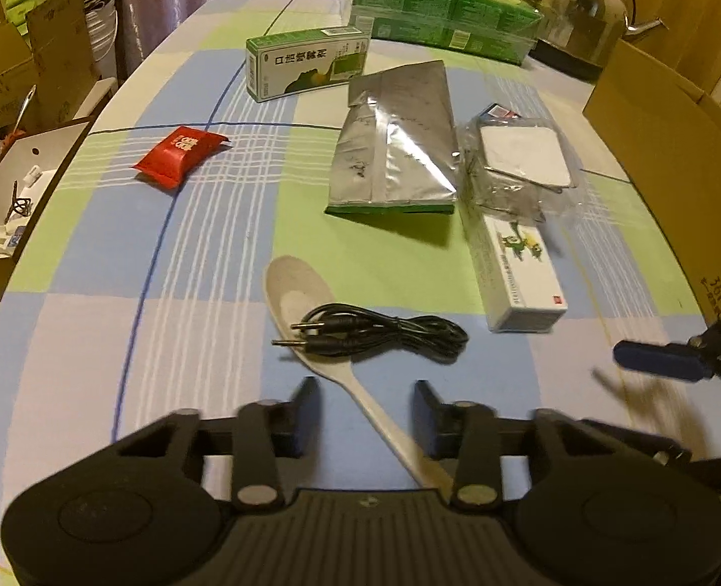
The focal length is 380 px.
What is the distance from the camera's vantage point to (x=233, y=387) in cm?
16.2

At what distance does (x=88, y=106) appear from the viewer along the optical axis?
0.80 meters

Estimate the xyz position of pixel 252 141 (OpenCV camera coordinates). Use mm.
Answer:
(-81, -114, 259)

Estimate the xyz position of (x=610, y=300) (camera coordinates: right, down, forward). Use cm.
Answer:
(17.5, 0.4, 22.3)

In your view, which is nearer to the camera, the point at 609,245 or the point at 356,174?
the point at 356,174

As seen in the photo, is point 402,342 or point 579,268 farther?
point 579,268

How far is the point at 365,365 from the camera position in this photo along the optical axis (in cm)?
17.7

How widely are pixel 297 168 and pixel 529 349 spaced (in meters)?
0.19

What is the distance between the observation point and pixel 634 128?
0.984ft

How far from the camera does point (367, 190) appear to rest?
0.22m

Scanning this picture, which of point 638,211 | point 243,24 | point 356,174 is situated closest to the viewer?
point 356,174

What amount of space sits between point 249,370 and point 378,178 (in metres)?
0.13

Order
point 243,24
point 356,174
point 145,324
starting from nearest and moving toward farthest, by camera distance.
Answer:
point 145,324 < point 356,174 < point 243,24

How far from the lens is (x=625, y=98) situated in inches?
11.98

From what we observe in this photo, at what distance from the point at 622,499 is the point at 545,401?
0.14 meters

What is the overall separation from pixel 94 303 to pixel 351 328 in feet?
0.48

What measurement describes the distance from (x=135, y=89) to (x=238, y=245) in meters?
0.25

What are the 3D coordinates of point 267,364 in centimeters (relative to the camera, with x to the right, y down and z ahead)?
(-4.4, 3.3, 17.0)

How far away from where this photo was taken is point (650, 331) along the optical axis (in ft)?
0.70

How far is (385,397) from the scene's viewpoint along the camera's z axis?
0.555ft

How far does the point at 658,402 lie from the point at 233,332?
263 mm

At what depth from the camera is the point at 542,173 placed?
19.3 centimetres
